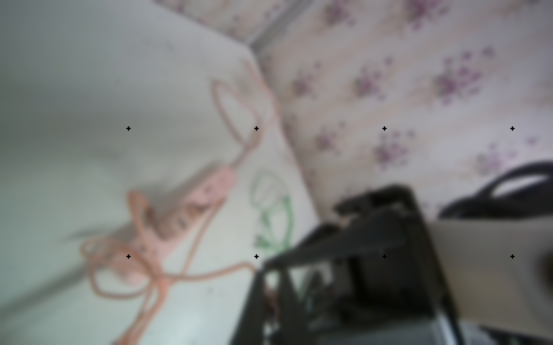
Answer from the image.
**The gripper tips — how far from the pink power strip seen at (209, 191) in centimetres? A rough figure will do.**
around 27 cm

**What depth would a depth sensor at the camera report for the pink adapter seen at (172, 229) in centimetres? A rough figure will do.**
around 24 cm

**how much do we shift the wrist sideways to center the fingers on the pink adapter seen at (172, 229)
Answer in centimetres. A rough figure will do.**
12 cm left

